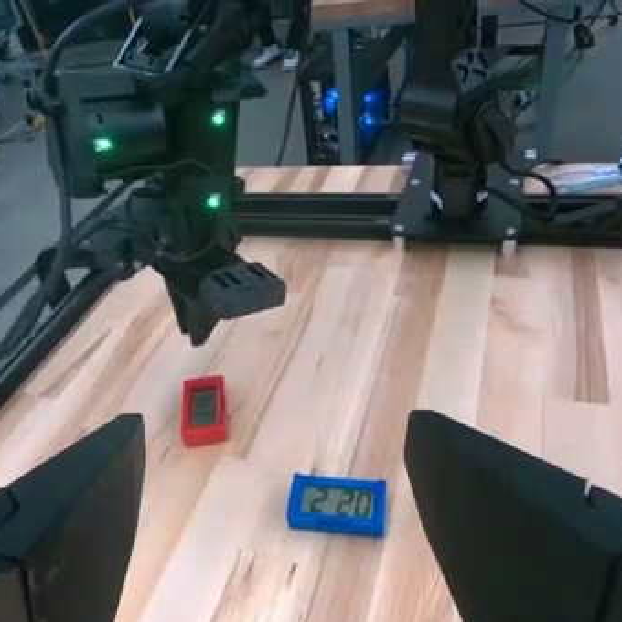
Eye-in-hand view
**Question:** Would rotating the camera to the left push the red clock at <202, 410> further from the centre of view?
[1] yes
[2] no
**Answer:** 2

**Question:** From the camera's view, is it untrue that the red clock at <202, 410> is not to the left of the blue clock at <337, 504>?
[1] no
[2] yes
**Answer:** 2

